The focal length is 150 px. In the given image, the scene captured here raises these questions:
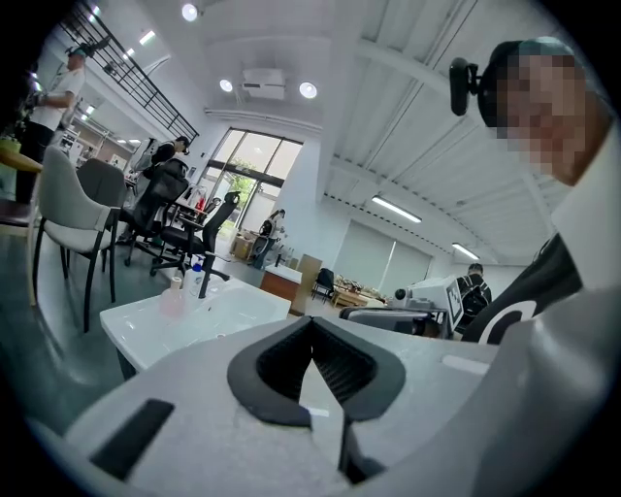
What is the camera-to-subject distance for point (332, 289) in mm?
3910

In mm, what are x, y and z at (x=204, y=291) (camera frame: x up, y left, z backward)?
(-180, 413, -484)

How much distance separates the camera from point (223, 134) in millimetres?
4510

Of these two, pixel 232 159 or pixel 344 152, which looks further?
pixel 232 159

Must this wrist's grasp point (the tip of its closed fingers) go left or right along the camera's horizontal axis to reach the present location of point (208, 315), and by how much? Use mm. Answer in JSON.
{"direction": "left", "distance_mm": 377}

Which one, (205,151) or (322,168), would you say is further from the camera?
(205,151)

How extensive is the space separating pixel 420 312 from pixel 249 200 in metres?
5.36

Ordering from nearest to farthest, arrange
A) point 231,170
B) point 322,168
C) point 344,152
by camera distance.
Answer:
1. point 344,152
2. point 322,168
3. point 231,170

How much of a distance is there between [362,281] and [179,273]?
4439mm

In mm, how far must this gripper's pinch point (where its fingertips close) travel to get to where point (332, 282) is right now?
4017

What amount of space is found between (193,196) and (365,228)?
586.6 centimetres

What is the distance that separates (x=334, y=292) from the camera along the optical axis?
3.95 metres

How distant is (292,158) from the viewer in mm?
4815

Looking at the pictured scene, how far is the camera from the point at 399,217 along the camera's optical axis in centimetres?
391.2

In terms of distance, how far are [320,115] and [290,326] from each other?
5.94 meters

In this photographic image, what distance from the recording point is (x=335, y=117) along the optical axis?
145.3 cm

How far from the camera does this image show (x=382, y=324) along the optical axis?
0.13 m

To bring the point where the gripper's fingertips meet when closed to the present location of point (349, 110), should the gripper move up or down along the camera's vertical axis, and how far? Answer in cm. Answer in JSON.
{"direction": "up", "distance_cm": 176.0}

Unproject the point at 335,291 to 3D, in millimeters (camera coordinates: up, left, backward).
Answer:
(-1286, -675, -3934)

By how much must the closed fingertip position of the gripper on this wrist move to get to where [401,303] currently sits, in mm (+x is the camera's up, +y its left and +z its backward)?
(-35, -129, -85)

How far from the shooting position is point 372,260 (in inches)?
175.33

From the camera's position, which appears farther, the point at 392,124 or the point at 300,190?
the point at 300,190

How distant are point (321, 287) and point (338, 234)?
1671 millimetres

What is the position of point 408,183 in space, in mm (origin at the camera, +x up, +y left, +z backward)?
(1148, -1813, -2340)

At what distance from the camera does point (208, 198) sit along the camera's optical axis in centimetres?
460.7

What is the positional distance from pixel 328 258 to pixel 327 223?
1065mm

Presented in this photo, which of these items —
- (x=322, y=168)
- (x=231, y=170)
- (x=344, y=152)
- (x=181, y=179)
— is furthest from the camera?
(x=231, y=170)
